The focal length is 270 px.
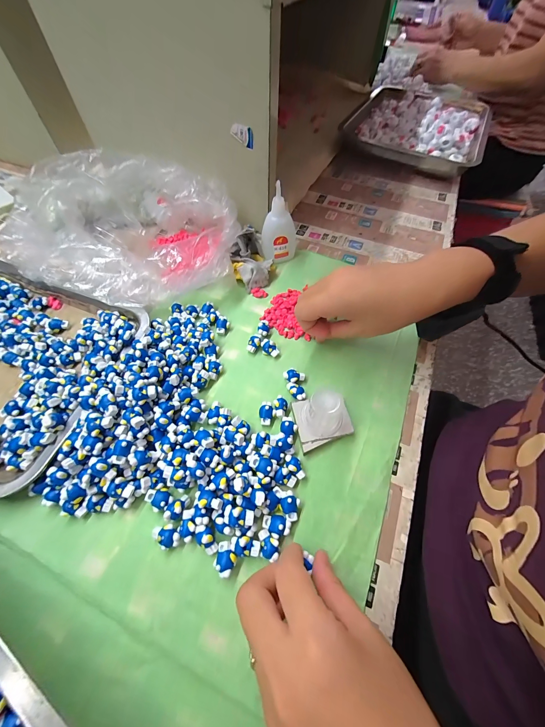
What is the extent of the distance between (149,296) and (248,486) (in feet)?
0.760

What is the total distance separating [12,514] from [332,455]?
0.266 meters

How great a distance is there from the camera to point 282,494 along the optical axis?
0.221m

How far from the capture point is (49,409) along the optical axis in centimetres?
24.3

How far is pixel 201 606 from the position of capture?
0.631ft

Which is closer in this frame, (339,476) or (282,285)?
(339,476)

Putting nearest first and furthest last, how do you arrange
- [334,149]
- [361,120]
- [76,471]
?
[76,471] < [334,149] < [361,120]

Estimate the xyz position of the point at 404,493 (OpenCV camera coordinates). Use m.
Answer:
(0.111, 0.109, 0.229)

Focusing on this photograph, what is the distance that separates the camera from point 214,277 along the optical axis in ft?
1.026

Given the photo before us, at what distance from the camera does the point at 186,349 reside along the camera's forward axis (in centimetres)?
28.1

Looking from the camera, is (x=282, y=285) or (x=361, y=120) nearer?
(x=282, y=285)

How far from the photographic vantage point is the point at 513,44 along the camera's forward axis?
508 millimetres

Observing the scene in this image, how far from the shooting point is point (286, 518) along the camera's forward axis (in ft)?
0.699

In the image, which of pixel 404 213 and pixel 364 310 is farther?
pixel 404 213

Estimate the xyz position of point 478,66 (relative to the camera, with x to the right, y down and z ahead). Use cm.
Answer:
(41.1, -59.0, 54.4)

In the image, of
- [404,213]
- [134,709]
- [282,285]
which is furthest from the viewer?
[404,213]

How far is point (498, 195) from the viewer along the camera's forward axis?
2.285ft

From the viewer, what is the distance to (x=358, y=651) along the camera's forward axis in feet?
0.425

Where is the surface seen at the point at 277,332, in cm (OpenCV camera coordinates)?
(0.6, -3.6, 31.7)

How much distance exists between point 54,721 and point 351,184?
638mm

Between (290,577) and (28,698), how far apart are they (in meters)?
0.144

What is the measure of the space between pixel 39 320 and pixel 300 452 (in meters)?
0.322

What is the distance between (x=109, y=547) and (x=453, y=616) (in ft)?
0.890
